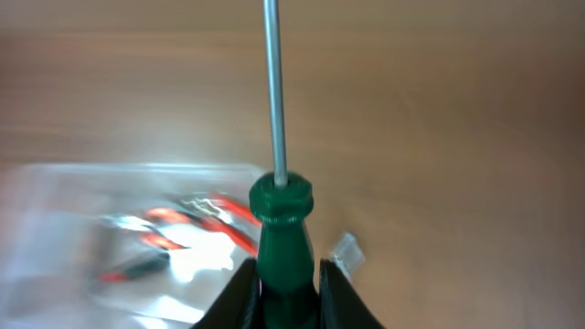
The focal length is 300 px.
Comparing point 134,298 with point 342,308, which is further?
point 134,298

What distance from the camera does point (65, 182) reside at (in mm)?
453

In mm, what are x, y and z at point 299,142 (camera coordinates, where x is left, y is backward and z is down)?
(-13, -390, -28)

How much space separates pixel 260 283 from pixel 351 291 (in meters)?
0.027

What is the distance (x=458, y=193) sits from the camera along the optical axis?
0.334 metres

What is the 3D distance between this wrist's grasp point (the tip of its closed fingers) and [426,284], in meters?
0.283

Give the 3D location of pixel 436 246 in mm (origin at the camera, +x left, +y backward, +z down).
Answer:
(-162, -325, 91)

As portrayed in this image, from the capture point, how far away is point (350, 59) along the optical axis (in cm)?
40.5

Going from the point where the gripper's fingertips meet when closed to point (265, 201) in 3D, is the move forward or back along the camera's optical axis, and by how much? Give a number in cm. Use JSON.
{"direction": "back", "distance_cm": 1.8}

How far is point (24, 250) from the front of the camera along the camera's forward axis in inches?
17.10

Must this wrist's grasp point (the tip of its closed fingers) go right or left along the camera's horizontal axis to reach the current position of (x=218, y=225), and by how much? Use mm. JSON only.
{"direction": "left", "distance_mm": 92}

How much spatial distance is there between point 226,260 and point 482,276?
28.8 cm

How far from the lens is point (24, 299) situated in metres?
0.413

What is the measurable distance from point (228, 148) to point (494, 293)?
1.153 feet

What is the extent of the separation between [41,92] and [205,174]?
36.4 cm

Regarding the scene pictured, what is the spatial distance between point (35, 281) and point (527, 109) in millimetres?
684

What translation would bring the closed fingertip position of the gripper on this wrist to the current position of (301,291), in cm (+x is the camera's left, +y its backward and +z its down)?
(-0.3, 1.5, 0.0)

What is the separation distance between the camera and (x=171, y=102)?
450 millimetres

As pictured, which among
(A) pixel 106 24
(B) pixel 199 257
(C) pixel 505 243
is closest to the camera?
(C) pixel 505 243

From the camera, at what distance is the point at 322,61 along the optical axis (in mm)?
414

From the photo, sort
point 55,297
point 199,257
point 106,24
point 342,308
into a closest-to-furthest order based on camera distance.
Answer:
point 342,308 < point 199,257 < point 55,297 < point 106,24

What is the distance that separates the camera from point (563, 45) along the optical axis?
35.2cm

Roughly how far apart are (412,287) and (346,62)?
0.956ft

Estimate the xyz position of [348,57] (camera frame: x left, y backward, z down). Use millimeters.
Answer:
(-81, -407, -146)

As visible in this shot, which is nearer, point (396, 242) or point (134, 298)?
point (396, 242)

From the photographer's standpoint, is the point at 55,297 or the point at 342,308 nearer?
the point at 342,308

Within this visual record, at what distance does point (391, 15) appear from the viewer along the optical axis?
40.4cm
